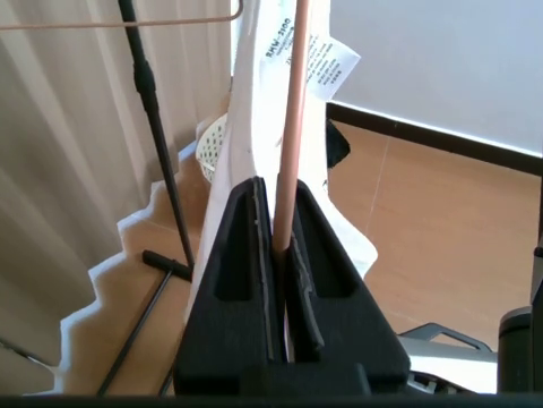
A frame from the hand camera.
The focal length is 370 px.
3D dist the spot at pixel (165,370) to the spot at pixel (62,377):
0.30 m
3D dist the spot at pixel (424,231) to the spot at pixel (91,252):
1.24 m
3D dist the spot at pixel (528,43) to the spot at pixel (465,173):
0.59 m
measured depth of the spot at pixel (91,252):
1.08 m
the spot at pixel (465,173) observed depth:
1.70 m
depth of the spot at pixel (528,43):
1.26 m
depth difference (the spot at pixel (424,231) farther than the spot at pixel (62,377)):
0.51 m
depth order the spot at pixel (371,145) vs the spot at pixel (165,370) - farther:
The spot at pixel (371,145)
